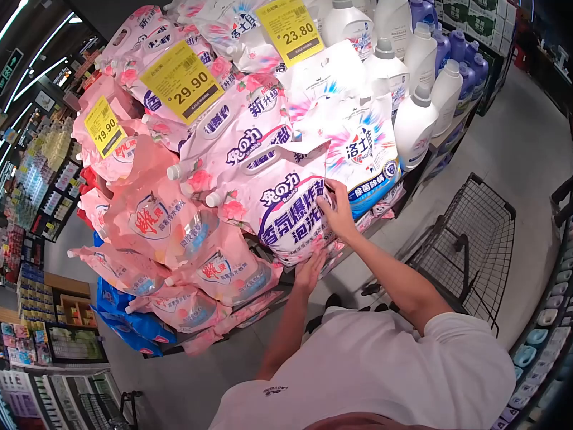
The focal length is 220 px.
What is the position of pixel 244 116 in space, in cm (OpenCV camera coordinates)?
(-9.4, -22.7, 46.8)

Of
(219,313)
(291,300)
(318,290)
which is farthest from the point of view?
(318,290)

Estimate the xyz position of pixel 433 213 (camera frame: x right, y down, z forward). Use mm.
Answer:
(1189, -3, 1491)

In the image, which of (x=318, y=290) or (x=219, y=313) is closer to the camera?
(x=219, y=313)

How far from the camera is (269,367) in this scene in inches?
16.57

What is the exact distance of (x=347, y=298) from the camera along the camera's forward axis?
143.8 centimetres

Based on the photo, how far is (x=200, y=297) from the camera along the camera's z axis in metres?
0.65

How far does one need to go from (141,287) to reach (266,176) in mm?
482

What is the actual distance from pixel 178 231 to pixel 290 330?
0.37m

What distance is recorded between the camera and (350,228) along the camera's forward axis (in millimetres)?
512

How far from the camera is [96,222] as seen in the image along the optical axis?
540mm

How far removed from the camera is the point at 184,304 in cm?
62.3

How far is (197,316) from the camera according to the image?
63.5cm

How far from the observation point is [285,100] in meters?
0.50

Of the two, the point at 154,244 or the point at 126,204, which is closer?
the point at 126,204

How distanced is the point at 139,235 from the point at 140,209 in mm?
62

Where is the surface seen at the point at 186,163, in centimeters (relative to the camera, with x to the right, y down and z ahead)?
(-20.6, -10.7, 41.5)

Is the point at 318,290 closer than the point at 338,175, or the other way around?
the point at 338,175

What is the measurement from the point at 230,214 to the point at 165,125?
0.31 m

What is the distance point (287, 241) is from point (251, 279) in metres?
0.16

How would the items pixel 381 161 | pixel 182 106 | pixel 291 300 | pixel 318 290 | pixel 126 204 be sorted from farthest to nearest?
pixel 318 290 → pixel 381 161 → pixel 291 300 → pixel 182 106 → pixel 126 204

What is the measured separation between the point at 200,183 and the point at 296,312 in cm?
40.3

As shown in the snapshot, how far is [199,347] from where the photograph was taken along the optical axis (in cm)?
101.0
